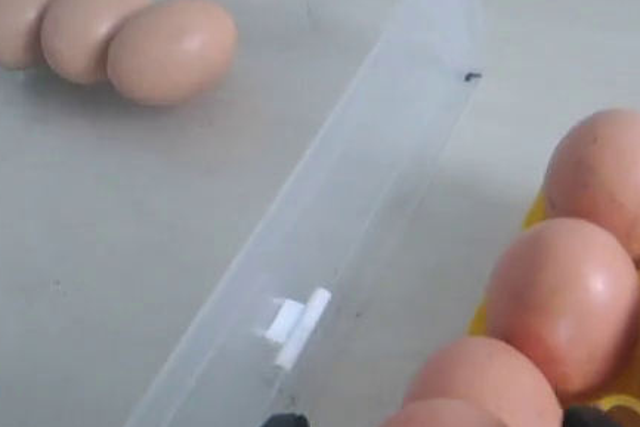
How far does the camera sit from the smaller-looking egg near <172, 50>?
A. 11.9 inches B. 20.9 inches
A.
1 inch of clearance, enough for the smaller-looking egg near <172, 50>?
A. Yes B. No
B.
